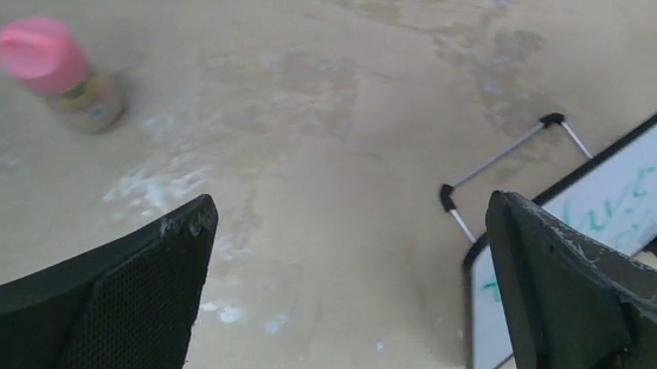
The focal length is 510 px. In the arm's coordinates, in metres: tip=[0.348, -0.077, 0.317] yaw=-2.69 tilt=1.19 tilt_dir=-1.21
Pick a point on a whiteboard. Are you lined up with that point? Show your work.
Whiteboard: pixel (637, 187)
Going straight down, the gripper lands at: (296, 269)
Offset right in the image ≈ 0.226 m
Offset up in the image ≈ 0.051 m
Image right, in the arm's axes = (cos(yaw), sin(yaw)) = (cos(-2.69), sin(-2.69)) = (-0.900, -0.436)
Image up, in the arm's axes = (-sin(yaw), cos(yaw)) = (0.436, -0.900)
Move = offset right · image right + offset up · image up = 0.226 · (-0.900, -0.436) + 0.051 · (0.436, -0.900) = (-0.181, -0.144) m
Goal = tip + move = (0.348, -0.077) + (-0.181, -0.144) = (0.167, -0.221) m
Length of the move = √((-0.181)² + (-0.144)²) = 0.231 m
Lined up (within 0.02 m)? 0.231 ≥ 0.02, so no
